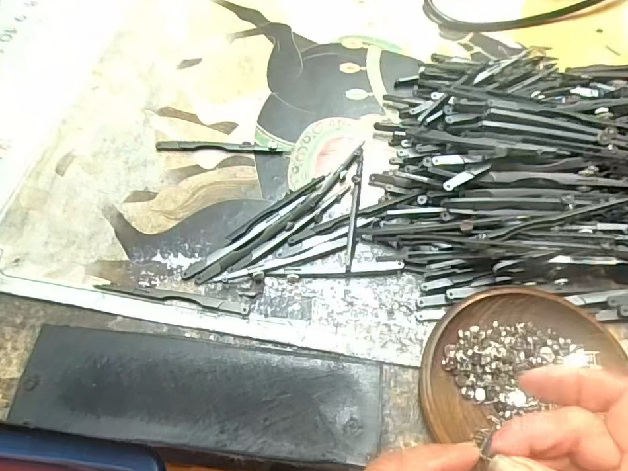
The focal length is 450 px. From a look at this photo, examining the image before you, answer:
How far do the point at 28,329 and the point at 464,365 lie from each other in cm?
27.6

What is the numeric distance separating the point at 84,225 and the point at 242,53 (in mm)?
208

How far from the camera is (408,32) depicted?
42.0 cm

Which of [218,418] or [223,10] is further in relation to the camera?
[223,10]

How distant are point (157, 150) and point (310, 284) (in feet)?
0.559

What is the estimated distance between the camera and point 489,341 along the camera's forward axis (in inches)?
10.59

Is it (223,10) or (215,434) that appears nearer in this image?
(215,434)

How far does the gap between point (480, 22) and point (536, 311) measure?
28.8 cm

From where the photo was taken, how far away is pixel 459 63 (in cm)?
38.6

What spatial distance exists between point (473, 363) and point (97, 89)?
377 millimetres

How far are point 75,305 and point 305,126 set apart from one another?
0.711 feet

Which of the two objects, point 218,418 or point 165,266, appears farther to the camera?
point 165,266

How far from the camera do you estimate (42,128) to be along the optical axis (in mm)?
380

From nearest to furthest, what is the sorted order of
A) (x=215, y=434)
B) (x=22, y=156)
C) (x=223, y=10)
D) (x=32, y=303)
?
(x=215, y=434)
(x=32, y=303)
(x=22, y=156)
(x=223, y=10)

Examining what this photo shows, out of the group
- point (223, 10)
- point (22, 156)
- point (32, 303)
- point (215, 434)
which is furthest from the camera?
point (223, 10)

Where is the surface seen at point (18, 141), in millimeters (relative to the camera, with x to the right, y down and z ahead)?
(-243, -77, 373)

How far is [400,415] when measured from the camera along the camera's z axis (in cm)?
26.4

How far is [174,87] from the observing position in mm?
402

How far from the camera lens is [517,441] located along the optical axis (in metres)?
0.194

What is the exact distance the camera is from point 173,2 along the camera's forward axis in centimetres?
46.0

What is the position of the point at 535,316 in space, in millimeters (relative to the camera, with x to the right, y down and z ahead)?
(134, 49, 275)

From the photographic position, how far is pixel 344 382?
263 mm

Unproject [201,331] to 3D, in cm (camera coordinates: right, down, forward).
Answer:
(-7.3, 6.2, 29.4)
